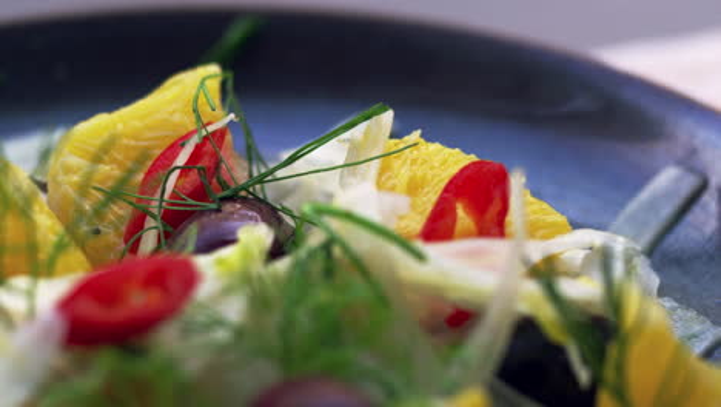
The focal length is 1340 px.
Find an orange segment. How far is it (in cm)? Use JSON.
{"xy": [120, 158], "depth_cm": 27.2}
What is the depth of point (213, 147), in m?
0.26
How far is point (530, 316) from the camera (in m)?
0.21
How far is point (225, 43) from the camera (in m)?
0.35
